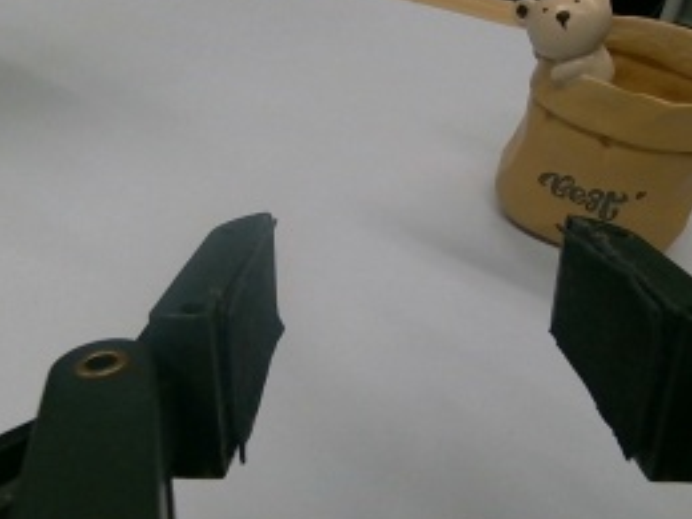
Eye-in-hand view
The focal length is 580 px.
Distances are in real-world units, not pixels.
[INFO] point x=294, y=232–point x=286, y=174 distance: 44 mm
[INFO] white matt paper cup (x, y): Not in this picture
[INFO] point x=227, y=416 ↔ point x=504, y=456 distance: 131 mm
[INFO] the pot camera depth: 196 mm
